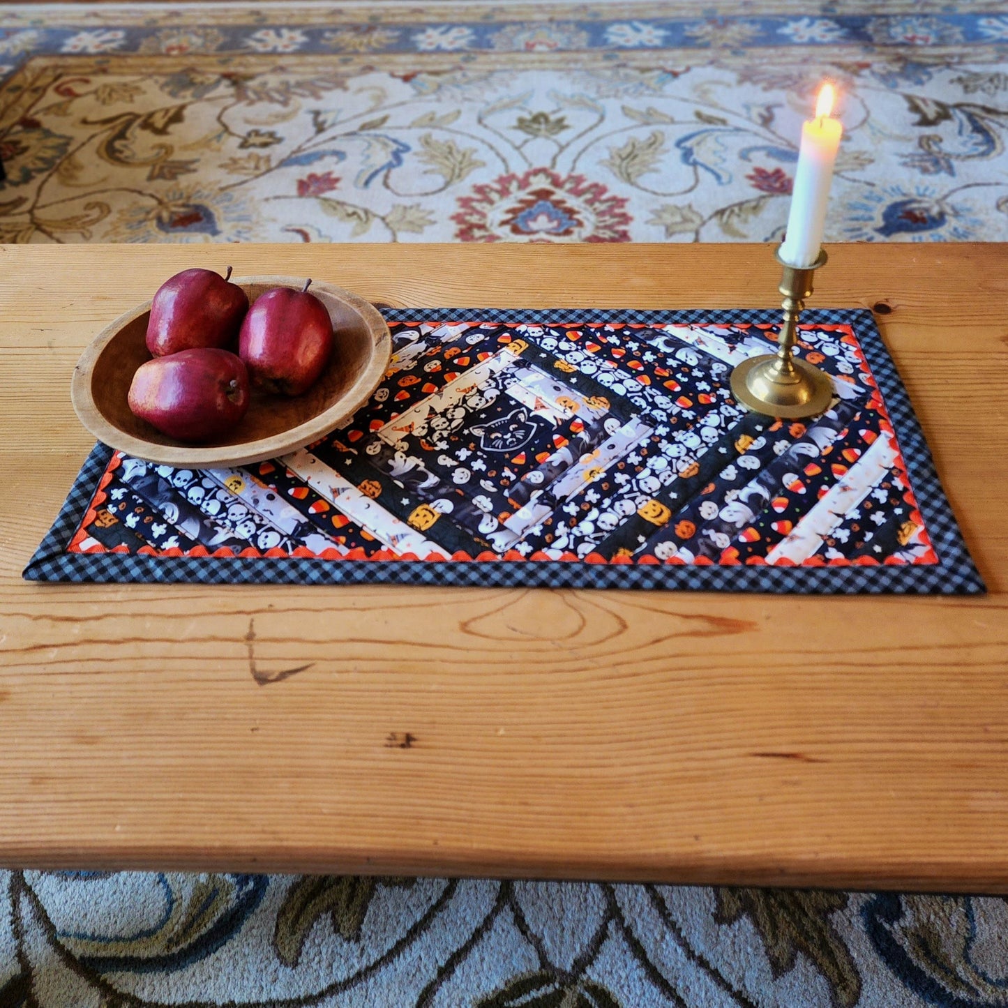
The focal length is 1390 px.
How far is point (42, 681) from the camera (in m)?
0.858
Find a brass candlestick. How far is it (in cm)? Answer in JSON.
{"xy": [783, 366], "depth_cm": 99.8}
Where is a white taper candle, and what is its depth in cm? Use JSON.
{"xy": [813, 183], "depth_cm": 89.4}
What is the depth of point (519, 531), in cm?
92.5
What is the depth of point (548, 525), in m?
0.927
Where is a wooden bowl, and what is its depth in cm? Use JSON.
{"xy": [264, 409], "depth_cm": 100.4}
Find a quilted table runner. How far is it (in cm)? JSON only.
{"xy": [554, 471], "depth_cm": 96.1}
